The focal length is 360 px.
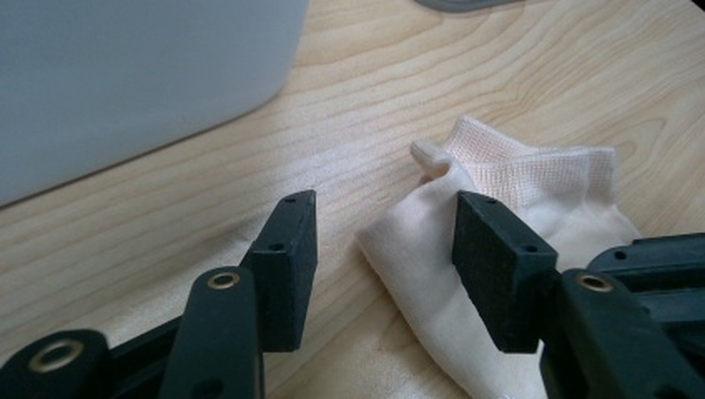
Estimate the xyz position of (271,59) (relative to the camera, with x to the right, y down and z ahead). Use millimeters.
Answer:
(-27, -46, 118)

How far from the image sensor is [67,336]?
0.06m

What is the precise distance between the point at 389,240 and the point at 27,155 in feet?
0.30

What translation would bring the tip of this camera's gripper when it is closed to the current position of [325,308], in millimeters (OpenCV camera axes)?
(-18, 27, 1)

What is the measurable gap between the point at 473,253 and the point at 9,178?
0.12 meters

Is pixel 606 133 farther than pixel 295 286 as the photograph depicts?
Yes

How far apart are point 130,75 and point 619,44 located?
324 mm

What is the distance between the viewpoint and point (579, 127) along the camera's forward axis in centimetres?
20.2

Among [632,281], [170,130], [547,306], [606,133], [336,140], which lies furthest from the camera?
[606,133]

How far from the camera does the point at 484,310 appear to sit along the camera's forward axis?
82mm

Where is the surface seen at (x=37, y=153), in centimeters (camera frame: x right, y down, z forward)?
(-7.9, -1.2, 8.9)

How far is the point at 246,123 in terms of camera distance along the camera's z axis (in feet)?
0.45

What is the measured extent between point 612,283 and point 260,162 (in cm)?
10.9

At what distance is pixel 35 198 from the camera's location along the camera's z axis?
0.340 feet

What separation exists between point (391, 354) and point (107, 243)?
0.300 feet

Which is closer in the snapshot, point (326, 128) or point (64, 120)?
point (64, 120)

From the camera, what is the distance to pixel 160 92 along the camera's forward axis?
3.85 inches

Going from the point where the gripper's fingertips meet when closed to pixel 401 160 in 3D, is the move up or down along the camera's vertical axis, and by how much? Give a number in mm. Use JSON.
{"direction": "up", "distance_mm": 24}

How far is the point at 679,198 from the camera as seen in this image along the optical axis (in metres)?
0.20

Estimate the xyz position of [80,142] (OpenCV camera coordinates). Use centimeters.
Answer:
(-7.2, -1.5, 9.5)

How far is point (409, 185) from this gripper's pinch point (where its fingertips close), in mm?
38

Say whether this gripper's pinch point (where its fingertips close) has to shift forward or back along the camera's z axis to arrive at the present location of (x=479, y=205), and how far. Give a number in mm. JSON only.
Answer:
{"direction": "back", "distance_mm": 24}

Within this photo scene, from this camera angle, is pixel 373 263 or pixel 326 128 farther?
pixel 326 128

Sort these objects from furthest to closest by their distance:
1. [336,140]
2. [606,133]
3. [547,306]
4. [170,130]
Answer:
1. [606,133]
2. [336,140]
3. [170,130]
4. [547,306]

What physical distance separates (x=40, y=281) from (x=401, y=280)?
3.79 inches

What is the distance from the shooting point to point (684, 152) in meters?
0.22

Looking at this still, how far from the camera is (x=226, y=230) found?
0.12 metres
